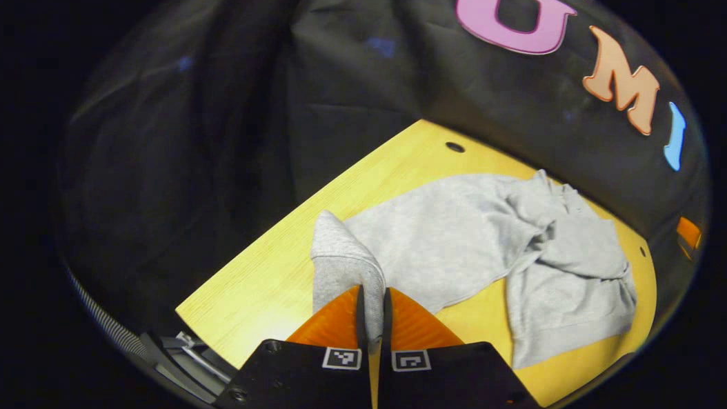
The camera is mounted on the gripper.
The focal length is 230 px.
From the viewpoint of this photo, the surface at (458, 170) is 37.9 cm away.
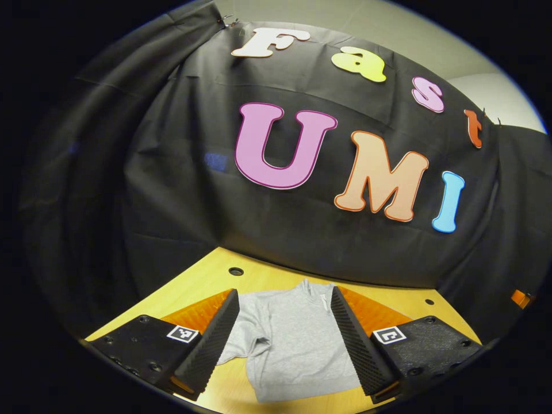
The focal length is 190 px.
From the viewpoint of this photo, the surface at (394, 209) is 53.8 cm away.
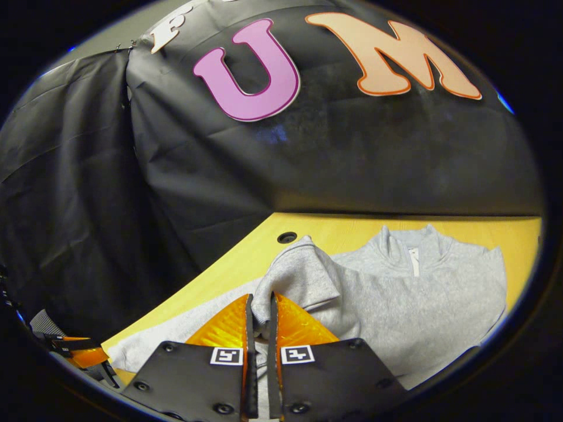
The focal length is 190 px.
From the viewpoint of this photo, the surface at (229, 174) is 53.1 cm away.
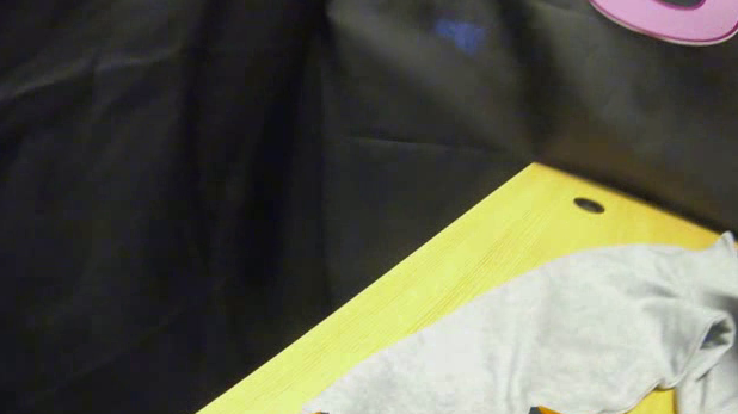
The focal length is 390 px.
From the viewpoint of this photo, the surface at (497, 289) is 31.3 cm away.
